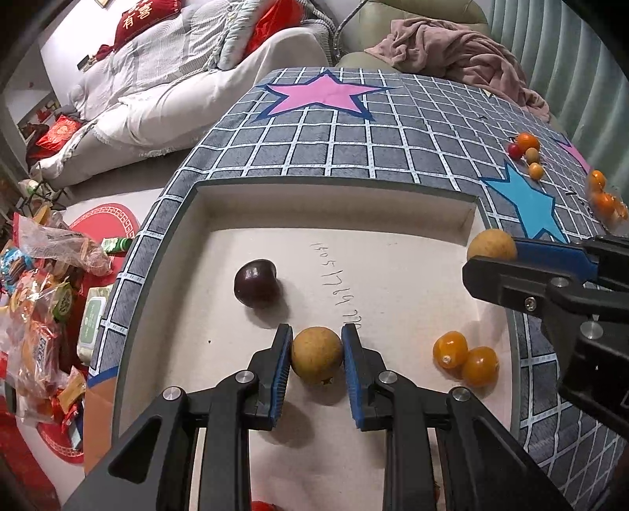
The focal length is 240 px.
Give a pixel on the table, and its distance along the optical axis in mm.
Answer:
[354,149], 217 mm

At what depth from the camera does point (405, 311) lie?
0.13 m

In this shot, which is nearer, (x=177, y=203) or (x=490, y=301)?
(x=490, y=301)

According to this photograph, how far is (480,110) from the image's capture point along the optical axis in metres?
0.29

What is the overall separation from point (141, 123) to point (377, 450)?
4.427 ft

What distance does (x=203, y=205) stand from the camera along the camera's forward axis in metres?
0.17

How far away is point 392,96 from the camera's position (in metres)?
0.29

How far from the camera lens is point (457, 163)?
0.670 feet

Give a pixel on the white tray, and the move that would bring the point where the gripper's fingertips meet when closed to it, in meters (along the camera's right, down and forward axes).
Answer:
[451, 219], offset (0.095, -0.069, 0.020)

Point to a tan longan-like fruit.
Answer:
[316, 355]

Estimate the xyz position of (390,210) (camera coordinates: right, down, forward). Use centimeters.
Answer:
(4.9, -3.9, 15.5)

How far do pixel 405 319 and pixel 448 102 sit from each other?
1.275 ft

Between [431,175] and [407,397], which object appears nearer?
[407,397]

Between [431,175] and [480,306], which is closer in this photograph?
[480,306]

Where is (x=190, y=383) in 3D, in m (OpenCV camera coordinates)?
(-0.075, 0.068, 0.118)

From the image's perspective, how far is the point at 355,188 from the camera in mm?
149

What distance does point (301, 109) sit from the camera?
0.889ft

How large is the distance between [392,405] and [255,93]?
425 millimetres

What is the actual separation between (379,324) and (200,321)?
109mm

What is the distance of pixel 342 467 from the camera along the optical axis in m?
0.09
